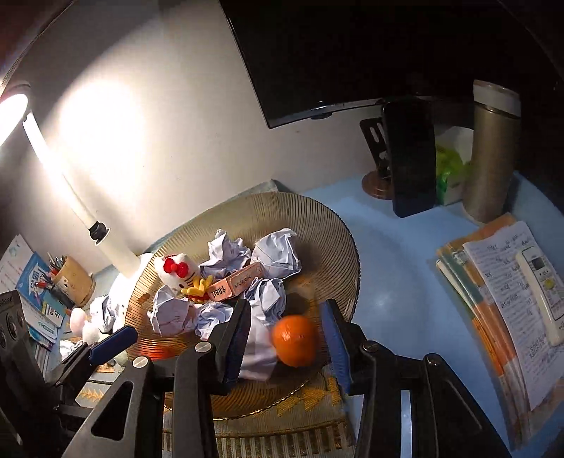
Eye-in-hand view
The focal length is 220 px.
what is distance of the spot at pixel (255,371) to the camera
Somewhere near 163 mm.

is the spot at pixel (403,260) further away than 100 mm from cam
yes

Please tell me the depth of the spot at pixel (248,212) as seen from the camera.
Looks like 300 mm.

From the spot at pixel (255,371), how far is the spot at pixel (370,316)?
About 127 mm.

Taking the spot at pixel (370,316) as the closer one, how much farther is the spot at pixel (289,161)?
Depth difference is 145 mm.

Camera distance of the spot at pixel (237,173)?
350 mm from the camera.

